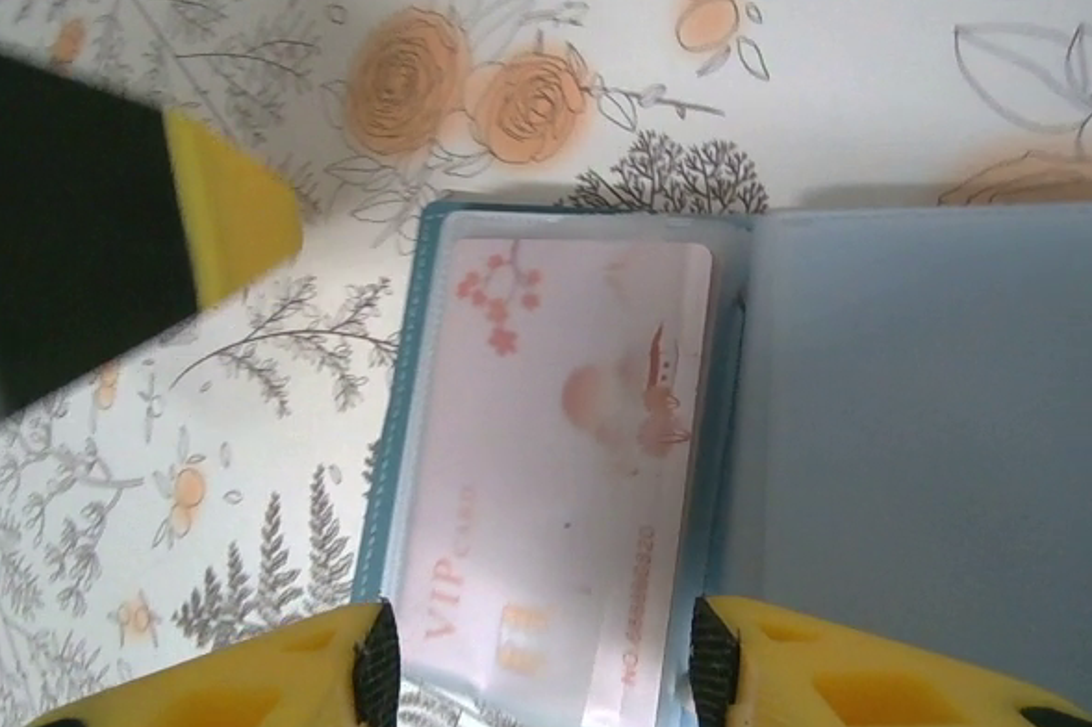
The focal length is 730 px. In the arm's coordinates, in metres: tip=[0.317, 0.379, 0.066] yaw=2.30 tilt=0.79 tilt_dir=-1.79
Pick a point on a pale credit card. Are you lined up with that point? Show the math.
Pale credit card: at (560, 470)
Where the gripper would land, going straight down: (652, 594)
Error right in the picture ≈ -0.017 m
Error up in the picture ≈ 0.022 m
Picture right, in the arm's axes = (cos(yaw), sin(yaw)) = (cos(2.30), sin(2.30)) = (-0.666, 0.746)
Picture up, in the arm's axes = (-sin(yaw), cos(yaw)) = (-0.746, -0.666)
Move = error right × picture right + error up × picture up = -0.017 × (-0.666, 0.746) + 0.022 × (-0.746, -0.666) = (-0.005, -0.027) m
New position = tip + move = (0.317, 0.379) + (-0.005, -0.027) = (0.312, 0.352) m
Length of the move = √((-0.005)² + (-0.027)²) = 0.027 m
Lined up (within 0.02 m)? 0.027 ≥ 0.02, so no
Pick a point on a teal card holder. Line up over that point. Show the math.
Teal card holder: at (922, 451)
Where the gripper would land, going straight down: (652, 594)
Error right in the picture ≈ 0.043 m
Error up in the picture ≈ 0.023 m
Picture right, in the arm's axes = (cos(yaw), sin(yaw)) = (cos(2.30), sin(2.30)) = (-0.666, 0.746)
Picture up, in the arm's axes = (-sin(yaw), cos(yaw)) = (-0.746, -0.666)
Move = error right × picture right + error up × picture up = 0.043 × (-0.666, 0.746) + 0.023 × (-0.746, -0.666) = (-0.046, 0.017) m
New position = tip + move = (0.317, 0.379) + (-0.046, 0.017) = (0.271, 0.396) m
Length of the move = √((-0.046)² + 0.017²) = 0.049 m
Lined up to begin with (within 0.02 m)? 0.049 ≥ 0.02, so no
